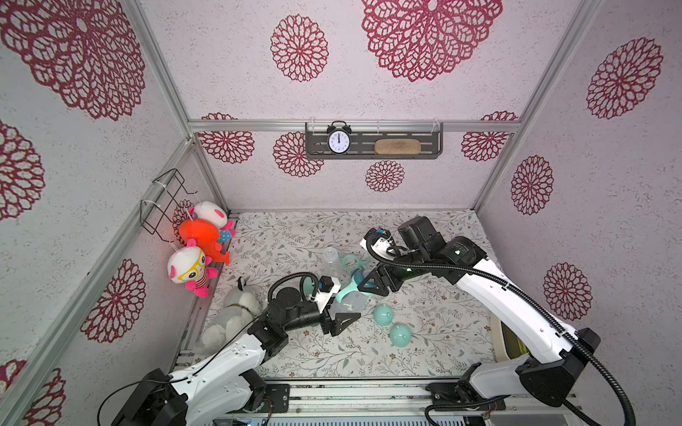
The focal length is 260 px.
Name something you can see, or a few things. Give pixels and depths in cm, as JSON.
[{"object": "white plush yellow glasses", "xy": [188, 265], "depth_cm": 80.7}, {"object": "red orange plush", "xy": [206, 238], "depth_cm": 91.3}, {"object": "white pink plush", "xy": [209, 211], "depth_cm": 95.5}, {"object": "black wire basket", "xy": [156, 212], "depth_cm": 76.7}, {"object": "black alarm clock", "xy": [338, 138], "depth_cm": 91.4}]
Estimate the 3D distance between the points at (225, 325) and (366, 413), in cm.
47.6
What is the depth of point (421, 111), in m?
0.93
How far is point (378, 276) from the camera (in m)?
0.59
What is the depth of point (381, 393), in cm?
78.5
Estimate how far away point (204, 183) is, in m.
1.11
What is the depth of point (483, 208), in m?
1.25
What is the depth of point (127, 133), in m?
0.70
